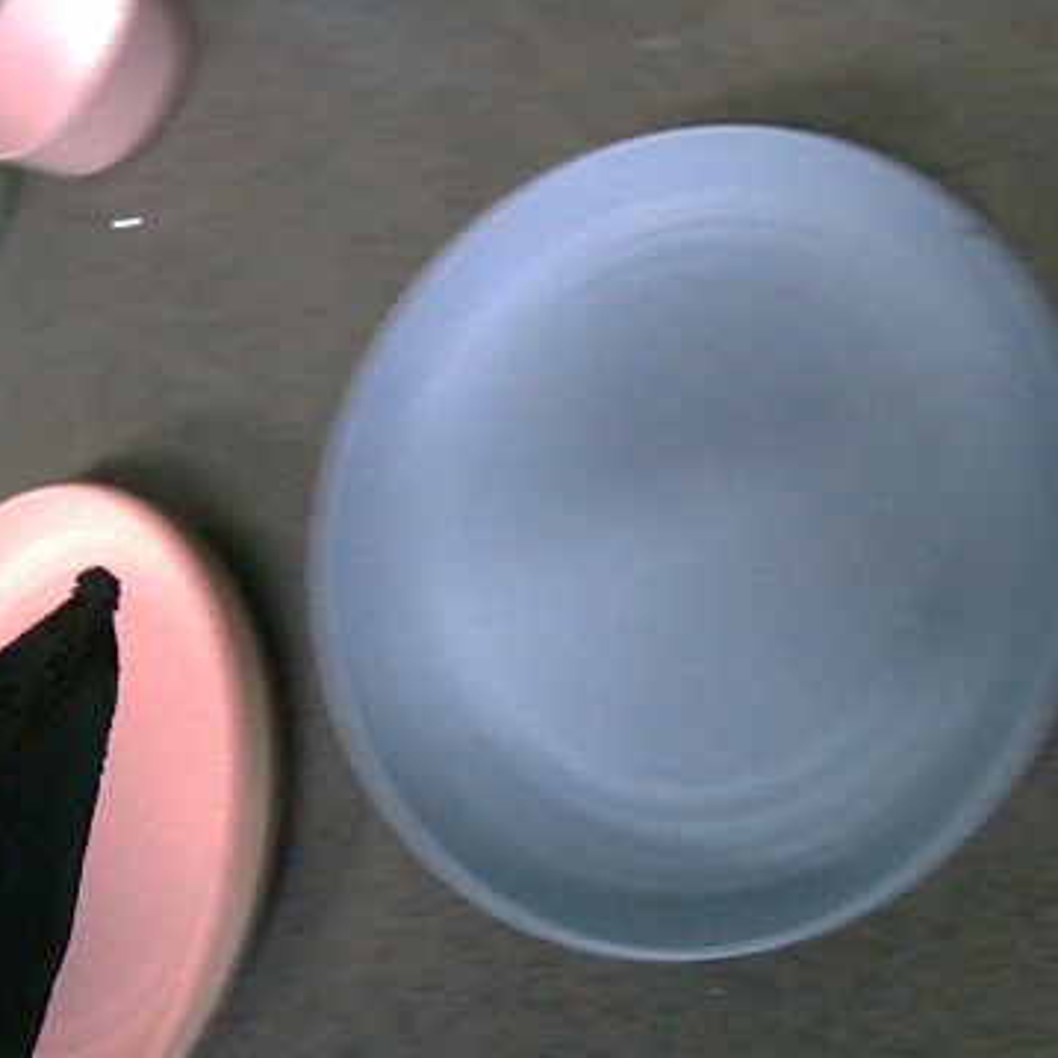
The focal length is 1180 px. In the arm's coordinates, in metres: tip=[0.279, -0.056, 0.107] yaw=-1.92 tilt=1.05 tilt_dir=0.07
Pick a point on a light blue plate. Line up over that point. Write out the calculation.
Light blue plate: at (702, 529)
Spot straight below the gripper: (1046, 766)
Offset right in the image ~ -0.082 m
Offset up in the image ~ 0.066 m
Image right, in the arm's axes = (cos(yaw), sin(yaw)) = (cos(-1.92), sin(-1.92)) = (-0.342, -0.940)
Image up, in the arm's axes = (-sin(yaw), cos(yaw)) = (0.940, -0.342)
Move = offset right * image right + offset up * image up = -0.082 * (-0.342, -0.940) + 0.066 * (0.940, -0.342) = (0.090, 0.055) m
New position = tip + move = (0.279, -0.056) + (0.090, 0.055) = (0.369, -0.001) m
Length of the move = sqrt(0.090**2 + 0.055**2) = 0.105 m
Lined up before the move (within 0.02 m)? 0.105 >= 0.02, so no
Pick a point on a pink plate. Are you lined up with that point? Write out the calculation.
Pink plate: at (154, 732)
Spot straight below the gripper: (1046, 766)
Offset right in the image ~ -0.287 m
Offset up in the image ~ 0.018 m
Image right, in the arm's axes = (cos(yaw), sin(yaw)) = (cos(-1.92), sin(-1.92)) = (-0.342, -0.940)
Image up, in the arm's axes = (-sin(yaw), cos(yaw)) = (0.940, -0.342)
Move = offset right * image right + offset up * image up = -0.287 * (-0.342, -0.940) + 0.018 * (0.940, -0.342) = (0.115, 0.264) m
New position = tip + move = (0.279, -0.056) + (0.115, 0.264) = (0.394, 0.208) m
Length of the move = sqrt(0.115**2 + 0.264**2) = 0.288 m
Lined up (within 0.02 m)? 0.288 >= 0.02, so no
